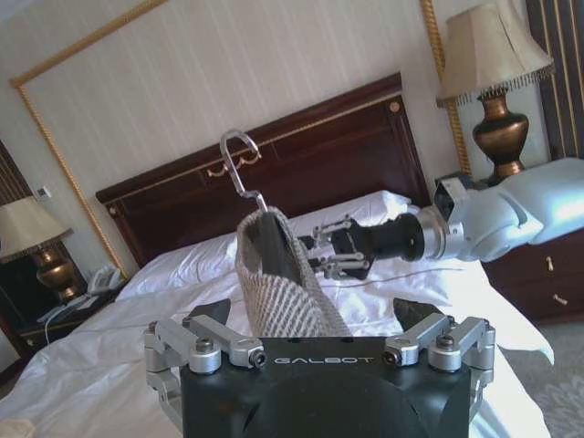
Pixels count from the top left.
the spot at (x=124, y=181) z distance from camera (centimetres) ... 224
Euclidean distance the spot at (x=519, y=56) to the spot at (x=89, y=45) (centimetres) ... 215
farther object (the spot at (x=145, y=401) | the spot at (x=289, y=25)) ... spot at (x=289, y=25)
measured depth of the spot at (x=519, y=56) (centimetres) ... 130
measured depth of the spot at (x=422, y=167) (centimetres) ... 187
